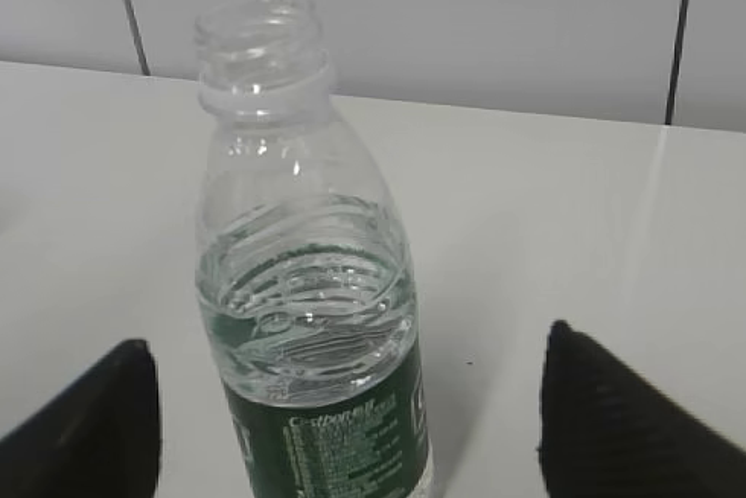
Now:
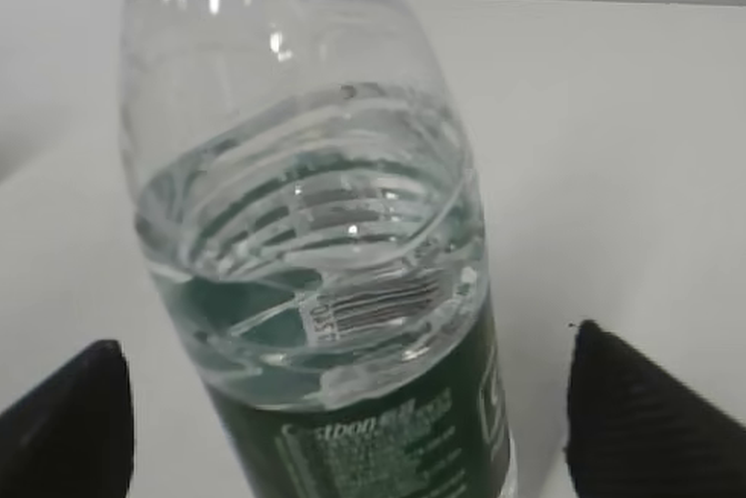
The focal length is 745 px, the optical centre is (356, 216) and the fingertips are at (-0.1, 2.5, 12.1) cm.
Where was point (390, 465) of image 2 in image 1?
[356, 445]
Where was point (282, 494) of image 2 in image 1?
[279, 470]
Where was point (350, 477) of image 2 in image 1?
[331, 453]
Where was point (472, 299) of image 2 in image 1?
[405, 341]
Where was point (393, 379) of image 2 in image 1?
[358, 388]
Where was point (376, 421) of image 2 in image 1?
[350, 413]
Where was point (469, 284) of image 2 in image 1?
[404, 330]
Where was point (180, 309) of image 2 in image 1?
[215, 334]
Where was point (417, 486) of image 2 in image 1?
[373, 461]
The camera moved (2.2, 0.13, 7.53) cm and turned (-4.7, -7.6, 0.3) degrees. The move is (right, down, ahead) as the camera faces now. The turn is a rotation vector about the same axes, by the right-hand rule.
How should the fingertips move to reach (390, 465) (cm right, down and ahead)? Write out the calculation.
Match in image 1: (356, 445)
Lens distortion: small
Corrected for the turn = (356, 445) rotated by (4.7, 7.6, -0.3) degrees = (455, 381)
Shift in y = 381 − 465 = -84 px
Pixels from centre = 381 − 216 = 165 px
Depth = (focal length × move down − pixels from centre × move ahead) / shift = (745 × 0.13 − 165 × 7.53) / (-84) = (96.85 − 1242.45) / (-84) = -1145.6 / (-84) = 13.6 cm
Right of the camera = (x − centre x) × depth / focal length = (390 − 356) × 13.6 / 745 = 0.6 cm
Down from the camera = (y − centre y) × depth / focal length = (465 − 216) × 13.6 / 745 = 4.5 cm
From the fingertips = (right, down, depth) − fingertips = (0.6, 4.5, 13.6) − (-0.1, 2.5, 12.1) = (0.7, 2.0, 1.5) cm
If I closed now, would that point be between the fingertips? no
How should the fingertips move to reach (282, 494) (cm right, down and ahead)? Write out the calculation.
Match in image 1: (279, 470)
Lens distortion: small
Corrected for the turn = (279, 470) rotated by (4.7, 7.6, -0.3) degrees = (380, 403)
Shift in x = 380 − 282 = 98 px
Pixels from centre = 380 − 356 = 24 px
Depth = (focal length × move right − pixels from centre × move ahead) / shift = (745 × 2.2 − 24 × 7.53) / 98 = (1639 − 180.72) / 98 = 1458.28 / 98 = 14.9 cm
Right of the camera = (x − centre x) × depth / focal length = (282 − 356) × 14.9 / 745 = -1.5 cm
Down from the camera = (y − centre y) × depth / focal length = (494 − 216) × 14.9 / 745 = 5.6 cm
From the fingertips = (right, down, depth) − fingertips = (-1.5, 5.6, 14.9) − (-0.1, 2.5, 12.1) = (-1.4, 3.1, 2.8) cm
If I closed now, would that point be between the fingertips? no
